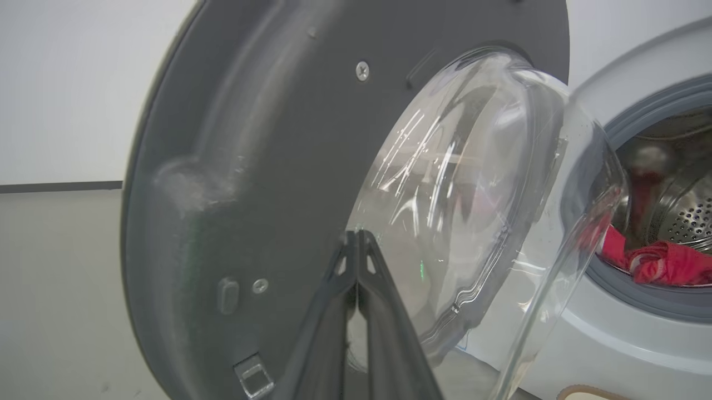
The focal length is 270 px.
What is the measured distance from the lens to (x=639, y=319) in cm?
39.9

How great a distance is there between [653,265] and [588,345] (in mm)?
167

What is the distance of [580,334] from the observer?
0.44m

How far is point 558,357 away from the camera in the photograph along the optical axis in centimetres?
47.9

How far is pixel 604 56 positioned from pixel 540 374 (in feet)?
1.78

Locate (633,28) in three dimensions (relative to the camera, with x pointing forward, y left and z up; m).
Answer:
(0.286, -0.318, 0.214)

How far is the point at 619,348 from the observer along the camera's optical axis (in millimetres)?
415

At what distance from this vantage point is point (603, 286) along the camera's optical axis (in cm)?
41.4

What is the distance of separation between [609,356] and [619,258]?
163mm

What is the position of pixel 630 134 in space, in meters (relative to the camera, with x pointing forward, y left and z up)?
(0.339, -0.360, 0.106)

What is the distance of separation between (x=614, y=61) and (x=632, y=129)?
0.09 metres

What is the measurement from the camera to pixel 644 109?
1.054 ft

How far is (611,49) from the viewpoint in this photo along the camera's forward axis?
1.011 ft

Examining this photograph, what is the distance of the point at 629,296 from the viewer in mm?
398

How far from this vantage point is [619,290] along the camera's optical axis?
1.327 ft

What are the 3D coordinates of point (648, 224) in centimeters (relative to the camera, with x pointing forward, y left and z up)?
(59.3, -67.4, -2.3)
